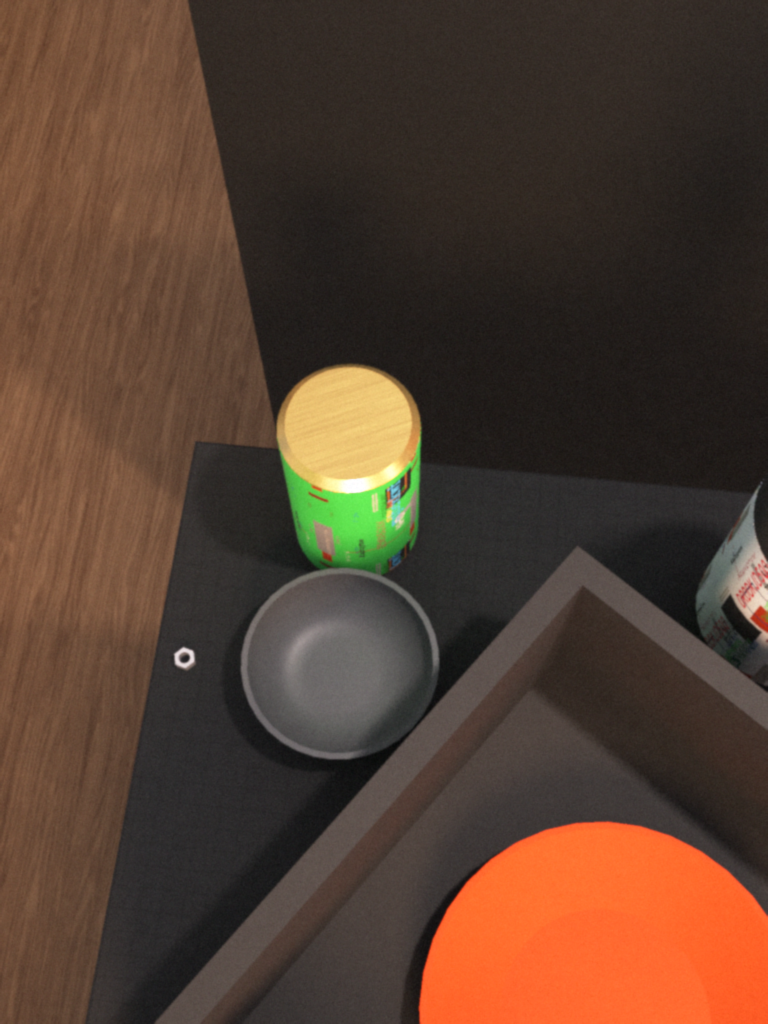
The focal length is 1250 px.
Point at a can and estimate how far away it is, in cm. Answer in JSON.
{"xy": [352, 467], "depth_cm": 56.1}
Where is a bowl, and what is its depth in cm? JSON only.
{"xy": [340, 663], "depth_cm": 64.7}
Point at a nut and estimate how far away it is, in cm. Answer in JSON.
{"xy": [183, 653], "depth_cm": 65.1}
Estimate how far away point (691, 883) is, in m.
0.584
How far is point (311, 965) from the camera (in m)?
0.588
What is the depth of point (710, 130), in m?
0.679
